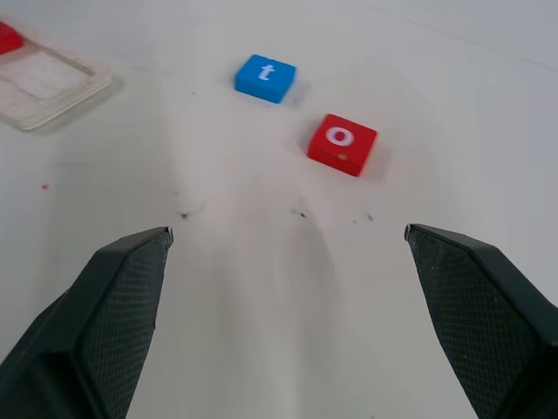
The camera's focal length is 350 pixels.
### For the log: distance between the surface at column 315, row 263 and the surface at column 58, row 84? I need it in centimeters. No need to be exact. Reply in plain English.
The distance separating the surface at column 315, row 263 and the surface at column 58, row 84 is roughly 18 cm.

### Could you estimate how far the surface at column 356, row 217 is from the camera? I need it in centimeters. No need to be exact. Reply in plain English.
The surface at column 356, row 217 is at a depth of 16 cm.

### Give the depth of the surface at column 252, row 62 relative to the camera. I need it in centimeters. No need to be exact. Reply in plain English.
The surface at column 252, row 62 has a depth from the camera of 21 cm.

### how far away is the surface at column 313, row 215 from the camera in this shot
I need it in centimeters. No need to be exact. Reply in plain English.
The scene depth at the surface at column 313, row 215 is 16 cm.

### quick q: the surface at column 192, row 219 under 30 cm from the cam?
yes

### does the surface at column 315, row 263 sit closer to the lens than the surface at column 502, row 374 does
no

### Let me know the depth of the surface at column 58, row 84. I need it in centimeters. No need to be exact. Reply in plain English.
Along the camera's viewing axis, the surface at column 58, row 84 is 20 cm out.

